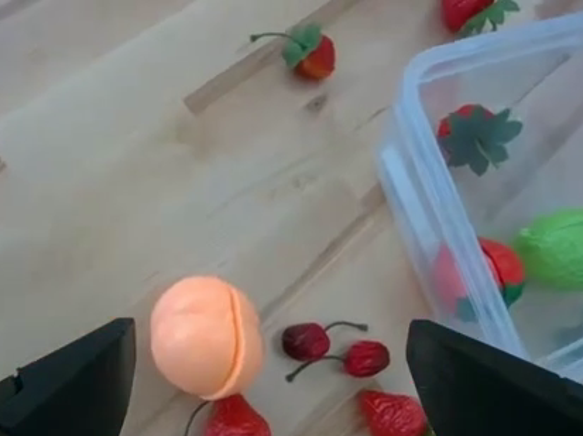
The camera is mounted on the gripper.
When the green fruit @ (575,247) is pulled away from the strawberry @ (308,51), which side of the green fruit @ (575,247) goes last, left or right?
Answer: left
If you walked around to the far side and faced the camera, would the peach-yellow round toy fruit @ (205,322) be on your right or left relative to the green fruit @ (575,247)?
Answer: right
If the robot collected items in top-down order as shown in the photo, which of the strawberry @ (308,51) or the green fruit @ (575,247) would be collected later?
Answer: the green fruit
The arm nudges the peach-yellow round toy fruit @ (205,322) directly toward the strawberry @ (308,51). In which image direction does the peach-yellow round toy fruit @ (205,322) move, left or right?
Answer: right
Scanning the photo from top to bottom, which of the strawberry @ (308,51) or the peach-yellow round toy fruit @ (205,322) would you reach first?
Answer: the strawberry
